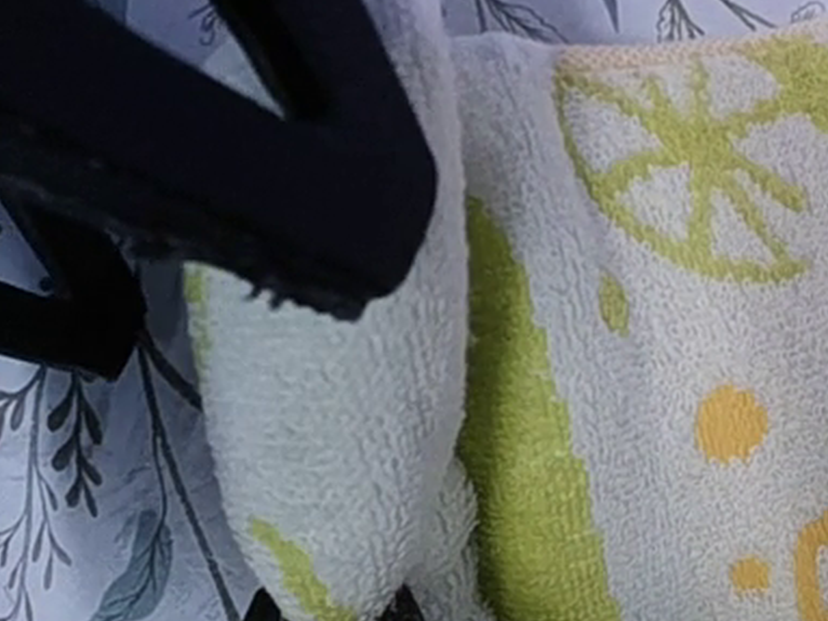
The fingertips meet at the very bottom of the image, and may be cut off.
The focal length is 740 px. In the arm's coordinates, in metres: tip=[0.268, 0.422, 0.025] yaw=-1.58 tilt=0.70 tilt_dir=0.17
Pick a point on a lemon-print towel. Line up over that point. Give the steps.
Lemon-print towel: pixel (671, 438)
Where the gripper would land: (335, 615)
Error right in the picture: about 0.049 m
Error up in the picture: about 0.022 m
Picture right, in the arm's axes = (cos(yaw), sin(yaw)) = (cos(-1.58), sin(-1.58)) = (-0.009, -1.000)
Picture up, in the arm's axes = (-sin(yaw), cos(yaw)) = (1.000, -0.009)
Move = error right * picture right + error up * picture up = 0.049 * (-0.009, -1.000) + 0.022 * (1.000, -0.009) = (0.022, -0.049) m
Target = tip + move = (0.268, 0.422) + (0.022, -0.049) = (0.290, 0.373) m
Length of the move = sqrt(0.022^2 + (-0.049)^2) = 0.054 m
Lined up before the move (within 0.02 m)? 0.054 >= 0.02, so no
